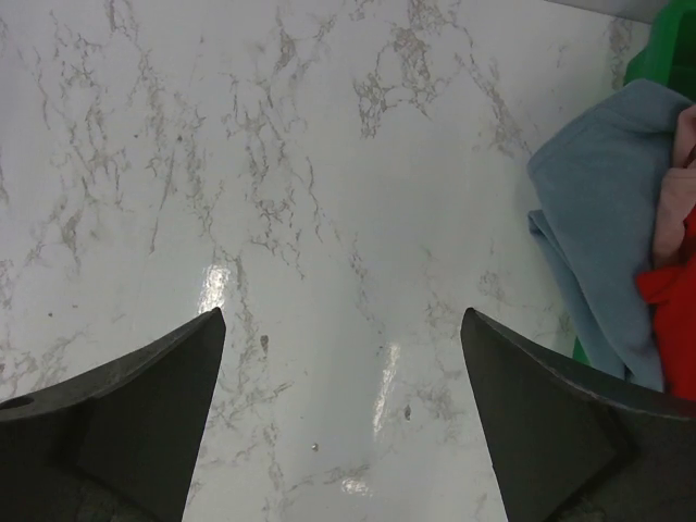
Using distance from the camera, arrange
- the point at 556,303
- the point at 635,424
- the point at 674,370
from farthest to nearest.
1. the point at 556,303
2. the point at 674,370
3. the point at 635,424

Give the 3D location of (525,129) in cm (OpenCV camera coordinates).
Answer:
(14.1, -10.4, 33.2)

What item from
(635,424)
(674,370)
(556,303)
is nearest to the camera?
(635,424)

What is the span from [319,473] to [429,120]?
0.30 metres

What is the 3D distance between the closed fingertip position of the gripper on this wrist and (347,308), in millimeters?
194

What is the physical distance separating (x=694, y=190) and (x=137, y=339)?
1.304 feet

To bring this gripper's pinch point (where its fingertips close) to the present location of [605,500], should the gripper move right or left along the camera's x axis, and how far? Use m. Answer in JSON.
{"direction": "right", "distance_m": 0.045}

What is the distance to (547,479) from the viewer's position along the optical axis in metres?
0.09

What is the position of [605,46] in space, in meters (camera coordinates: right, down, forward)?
(0.202, -0.168, 0.328)

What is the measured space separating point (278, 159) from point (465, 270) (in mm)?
174

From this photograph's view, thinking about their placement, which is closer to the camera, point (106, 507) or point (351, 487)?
point (106, 507)

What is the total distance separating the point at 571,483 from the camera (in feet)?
0.26

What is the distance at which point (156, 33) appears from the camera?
0.35m

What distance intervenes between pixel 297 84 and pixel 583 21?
229 mm

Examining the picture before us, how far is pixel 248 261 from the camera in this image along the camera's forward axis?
13.62 inches

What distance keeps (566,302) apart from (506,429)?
0.20 m

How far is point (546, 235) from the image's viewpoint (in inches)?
11.06

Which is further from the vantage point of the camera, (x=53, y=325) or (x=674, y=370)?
(x=53, y=325)

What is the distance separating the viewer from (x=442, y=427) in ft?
1.12

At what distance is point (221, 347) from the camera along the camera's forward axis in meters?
0.15

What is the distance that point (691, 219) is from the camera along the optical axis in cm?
24.4

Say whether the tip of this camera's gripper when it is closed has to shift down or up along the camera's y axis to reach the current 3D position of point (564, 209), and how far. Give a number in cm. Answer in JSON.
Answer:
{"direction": "up", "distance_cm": 5.3}

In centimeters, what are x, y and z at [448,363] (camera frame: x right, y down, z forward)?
(8.2, 8.1, 33.9)

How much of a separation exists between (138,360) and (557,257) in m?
0.26

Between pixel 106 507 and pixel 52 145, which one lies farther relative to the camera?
pixel 52 145

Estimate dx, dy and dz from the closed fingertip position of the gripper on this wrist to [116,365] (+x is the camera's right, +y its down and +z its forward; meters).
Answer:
(-0.051, 0.003, -0.052)

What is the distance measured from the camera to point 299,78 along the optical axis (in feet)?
1.12
